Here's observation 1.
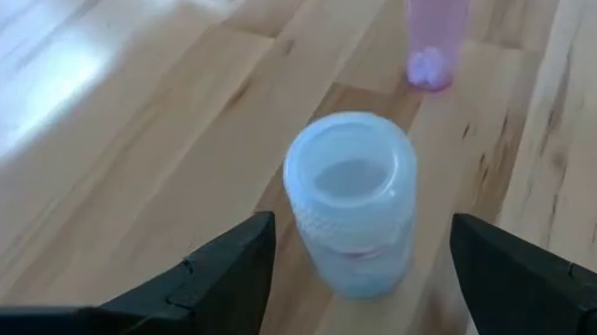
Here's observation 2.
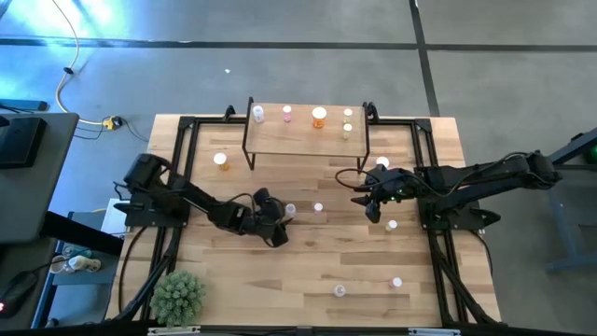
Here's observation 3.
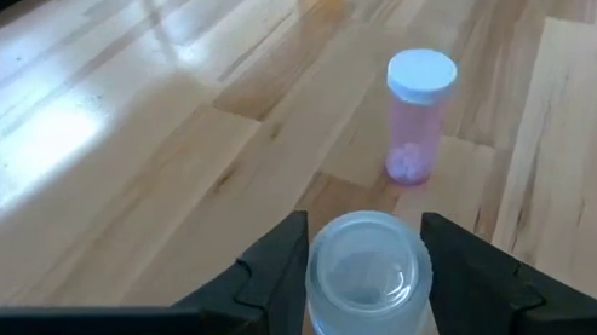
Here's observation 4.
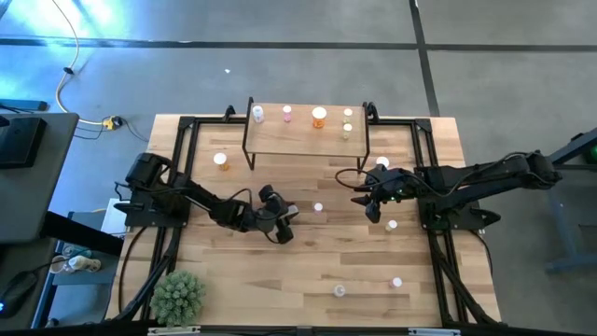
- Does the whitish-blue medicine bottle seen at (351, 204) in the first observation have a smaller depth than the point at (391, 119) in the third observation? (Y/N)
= Y
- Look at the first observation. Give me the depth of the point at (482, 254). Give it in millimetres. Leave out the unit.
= 86
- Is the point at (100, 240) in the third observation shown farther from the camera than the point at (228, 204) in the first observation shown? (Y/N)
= Y
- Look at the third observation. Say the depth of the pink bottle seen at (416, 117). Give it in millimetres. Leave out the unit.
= 149
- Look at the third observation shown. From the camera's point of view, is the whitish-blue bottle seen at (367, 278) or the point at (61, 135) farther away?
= point at (61, 135)
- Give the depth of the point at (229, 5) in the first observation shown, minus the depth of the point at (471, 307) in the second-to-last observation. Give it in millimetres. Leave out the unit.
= 166
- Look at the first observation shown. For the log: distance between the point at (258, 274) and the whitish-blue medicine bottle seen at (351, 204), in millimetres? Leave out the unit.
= 26
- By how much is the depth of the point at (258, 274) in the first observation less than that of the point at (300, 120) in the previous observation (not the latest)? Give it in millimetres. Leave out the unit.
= 134
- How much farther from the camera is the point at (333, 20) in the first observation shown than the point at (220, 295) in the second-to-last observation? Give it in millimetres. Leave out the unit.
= 150
